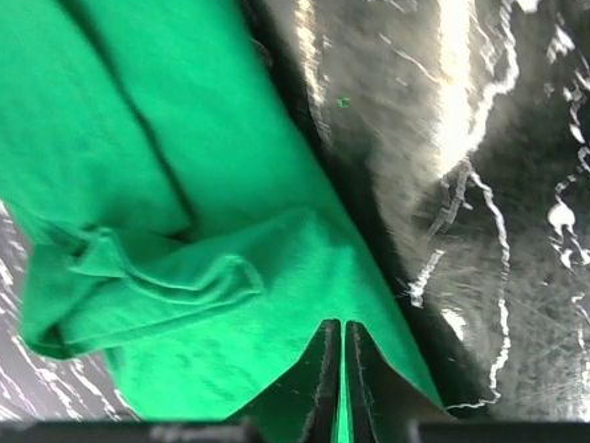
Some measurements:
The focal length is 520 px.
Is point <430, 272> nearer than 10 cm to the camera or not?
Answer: No
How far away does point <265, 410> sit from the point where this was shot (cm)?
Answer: Roughly 8.2 cm.
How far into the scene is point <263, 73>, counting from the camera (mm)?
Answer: Estimated at 152 mm.
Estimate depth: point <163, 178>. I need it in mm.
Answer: Somewhere near 199 mm.
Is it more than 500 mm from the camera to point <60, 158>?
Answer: No
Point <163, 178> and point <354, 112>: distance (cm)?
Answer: It's about 8.5 cm.
